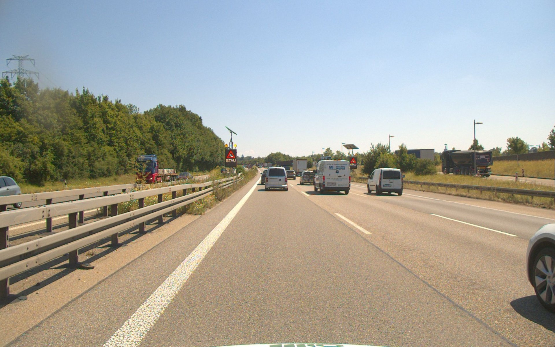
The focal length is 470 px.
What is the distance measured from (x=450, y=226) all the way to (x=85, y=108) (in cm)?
6867

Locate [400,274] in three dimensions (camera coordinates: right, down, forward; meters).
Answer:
(1.78, 1.49, 7.03)

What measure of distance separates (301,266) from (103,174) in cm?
7475

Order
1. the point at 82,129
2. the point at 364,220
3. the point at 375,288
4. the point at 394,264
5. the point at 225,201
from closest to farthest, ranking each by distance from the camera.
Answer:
the point at 375,288 < the point at 394,264 < the point at 364,220 < the point at 225,201 < the point at 82,129

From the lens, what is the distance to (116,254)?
8.56 meters

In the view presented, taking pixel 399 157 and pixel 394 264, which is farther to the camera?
pixel 399 157

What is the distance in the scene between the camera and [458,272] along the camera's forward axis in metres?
7.25

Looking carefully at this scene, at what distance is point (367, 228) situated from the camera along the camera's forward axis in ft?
41.5

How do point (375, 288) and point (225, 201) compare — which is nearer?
point (375, 288)

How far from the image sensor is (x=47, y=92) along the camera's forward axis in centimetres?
7182

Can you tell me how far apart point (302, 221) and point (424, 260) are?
633cm

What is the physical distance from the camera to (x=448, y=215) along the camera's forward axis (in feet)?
55.6

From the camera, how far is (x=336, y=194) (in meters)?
30.0

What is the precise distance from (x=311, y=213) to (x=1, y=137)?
4915 cm

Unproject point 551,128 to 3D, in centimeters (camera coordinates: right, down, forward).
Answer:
(4553, -680, 7892)

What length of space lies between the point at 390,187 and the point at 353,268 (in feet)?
79.4

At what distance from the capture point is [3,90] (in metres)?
58.8

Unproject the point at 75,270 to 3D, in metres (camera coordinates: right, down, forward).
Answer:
(-3.15, 1.45, 7.11)

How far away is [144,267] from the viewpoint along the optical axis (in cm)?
742

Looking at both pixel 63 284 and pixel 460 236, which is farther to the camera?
pixel 460 236

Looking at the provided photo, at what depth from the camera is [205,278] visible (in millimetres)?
6678

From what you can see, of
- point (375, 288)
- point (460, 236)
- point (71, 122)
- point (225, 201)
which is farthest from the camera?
point (71, 122)

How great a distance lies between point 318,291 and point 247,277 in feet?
4.08
